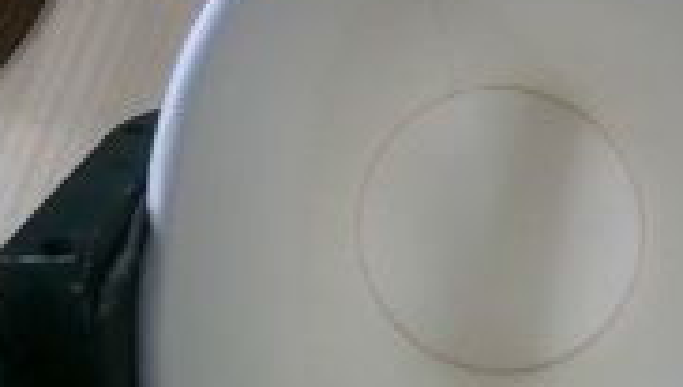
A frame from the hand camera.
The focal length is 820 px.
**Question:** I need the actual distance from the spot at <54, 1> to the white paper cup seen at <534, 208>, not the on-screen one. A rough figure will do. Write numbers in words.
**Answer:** one hundred ninety-nine millimetres

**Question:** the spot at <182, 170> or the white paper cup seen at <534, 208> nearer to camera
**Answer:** the spot at <182, 170>

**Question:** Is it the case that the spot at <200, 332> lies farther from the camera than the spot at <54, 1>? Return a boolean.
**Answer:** false

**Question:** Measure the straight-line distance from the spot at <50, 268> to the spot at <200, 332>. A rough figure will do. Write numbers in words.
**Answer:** eighteen millimetres

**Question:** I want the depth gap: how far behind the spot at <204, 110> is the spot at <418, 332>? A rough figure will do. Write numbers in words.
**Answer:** forty-one millimetres

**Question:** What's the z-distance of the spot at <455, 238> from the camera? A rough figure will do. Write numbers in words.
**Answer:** one hundred nineteen millimetres

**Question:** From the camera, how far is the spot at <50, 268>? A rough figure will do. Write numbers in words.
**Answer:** seventy millimetres

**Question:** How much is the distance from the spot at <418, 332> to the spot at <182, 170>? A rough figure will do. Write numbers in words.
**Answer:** fifty-four millimetres

